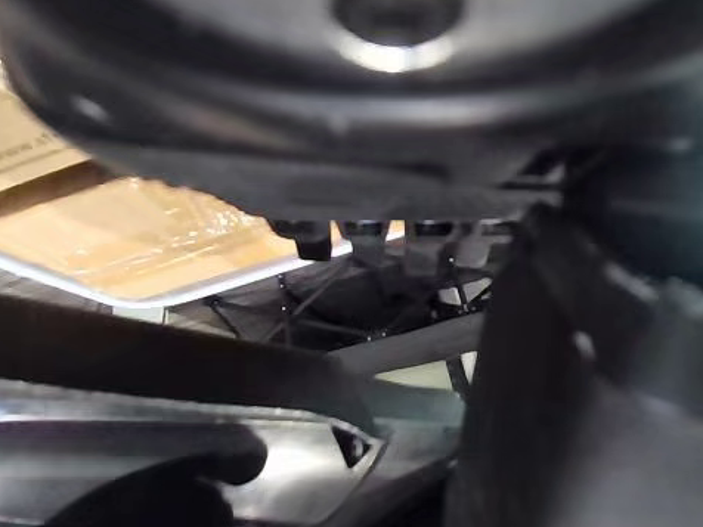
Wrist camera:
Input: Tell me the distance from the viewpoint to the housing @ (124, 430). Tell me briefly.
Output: Somewhere near 0.074 m.
